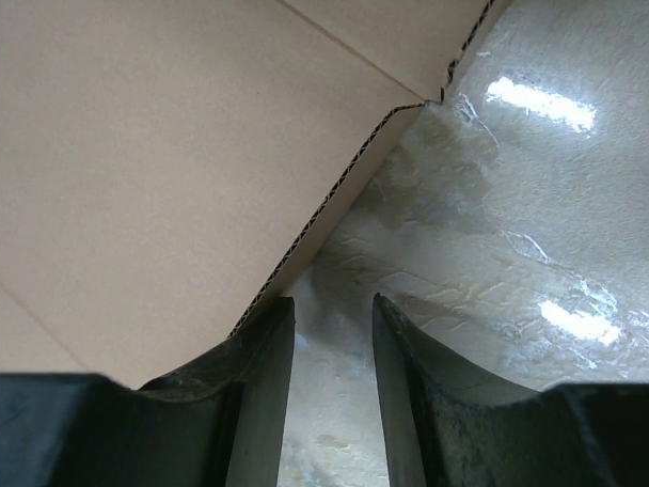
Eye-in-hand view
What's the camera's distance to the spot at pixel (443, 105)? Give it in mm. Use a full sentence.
The spot at pixel (443, 105) appears at a camera distance of 140 mm.
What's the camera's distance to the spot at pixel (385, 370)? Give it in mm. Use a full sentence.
The spot at pixel (385, 370) appears at a camera distance of 108 mm.
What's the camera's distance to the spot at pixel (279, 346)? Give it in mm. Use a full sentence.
The spot at pixel (279, 346) appears at a camera distance of 112 mm.
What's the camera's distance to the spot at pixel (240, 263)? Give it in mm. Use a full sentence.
The spot at pixel (240, 263) appears at a camera distance of 172 mm.
